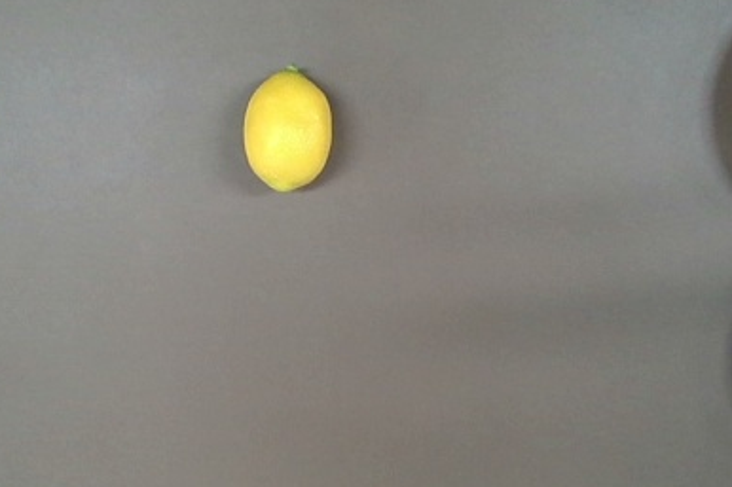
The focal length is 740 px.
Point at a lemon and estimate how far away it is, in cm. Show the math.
Location: (285, 131)
Edges: (287, 69), (287, 190)
Span in the image = 190 - 69 = 121 px
Real span ≈ 8.8 cm
Distance from the camera = focal length × real span / span in the image = 740 × 8.8 / 121 = 53.8 cm
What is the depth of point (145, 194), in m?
0.582
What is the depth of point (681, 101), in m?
0.572
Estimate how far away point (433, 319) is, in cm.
59.8
